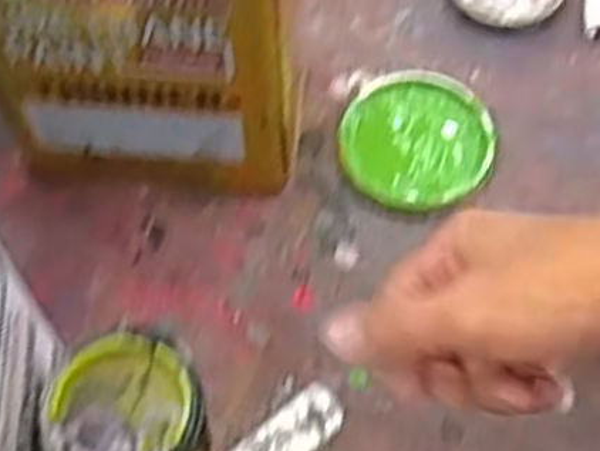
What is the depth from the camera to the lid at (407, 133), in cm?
67.2
